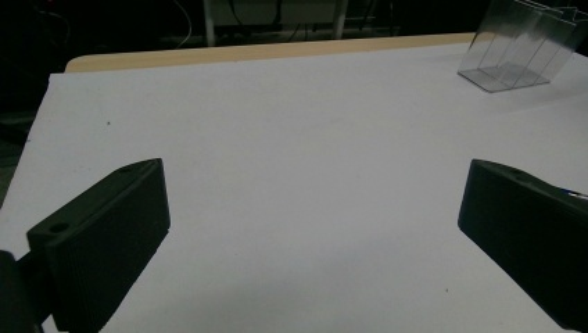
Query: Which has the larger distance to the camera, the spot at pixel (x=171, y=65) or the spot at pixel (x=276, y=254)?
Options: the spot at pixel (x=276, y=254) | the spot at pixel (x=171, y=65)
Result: the spot at pixel (x=171, y=65)
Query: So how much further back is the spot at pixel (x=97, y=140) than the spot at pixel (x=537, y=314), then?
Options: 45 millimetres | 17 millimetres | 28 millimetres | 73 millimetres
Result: 73 millimetres
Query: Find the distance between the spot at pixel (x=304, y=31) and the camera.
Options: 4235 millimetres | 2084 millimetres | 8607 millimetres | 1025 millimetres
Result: 2084 millimetres
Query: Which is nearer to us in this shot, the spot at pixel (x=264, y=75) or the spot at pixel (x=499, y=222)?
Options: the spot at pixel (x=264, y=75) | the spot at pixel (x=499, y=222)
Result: the spot at pixel (x=499, y=222)
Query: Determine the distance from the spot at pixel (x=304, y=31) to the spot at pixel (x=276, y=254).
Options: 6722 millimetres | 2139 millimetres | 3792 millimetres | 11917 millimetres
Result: 2139 millimetres
